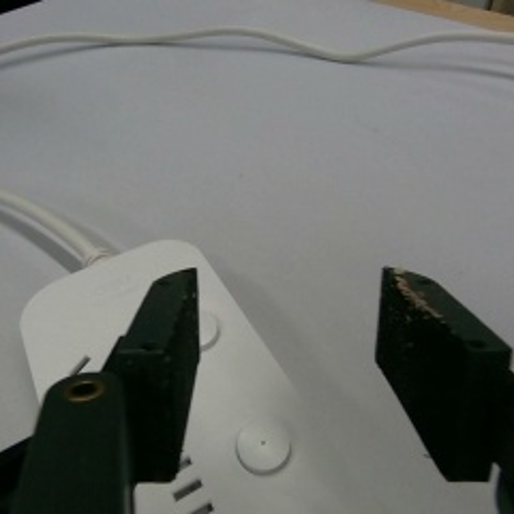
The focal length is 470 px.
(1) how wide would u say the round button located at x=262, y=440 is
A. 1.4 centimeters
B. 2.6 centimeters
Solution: A
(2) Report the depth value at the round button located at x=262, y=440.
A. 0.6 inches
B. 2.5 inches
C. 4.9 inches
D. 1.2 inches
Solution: C
